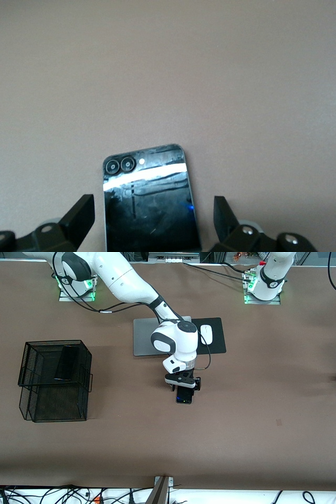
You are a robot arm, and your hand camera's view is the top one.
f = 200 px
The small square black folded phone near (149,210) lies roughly 0.9 cm from the fingertips.
